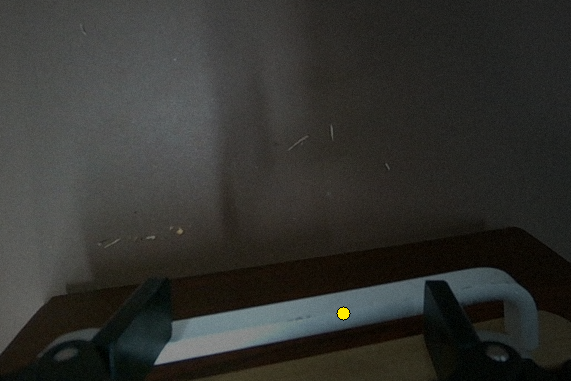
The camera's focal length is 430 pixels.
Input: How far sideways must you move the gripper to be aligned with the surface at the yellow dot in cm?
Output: 1.8 cm right.
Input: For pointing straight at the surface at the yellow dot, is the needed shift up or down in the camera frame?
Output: Down.
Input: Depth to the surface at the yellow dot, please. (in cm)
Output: ~16.8 cm.
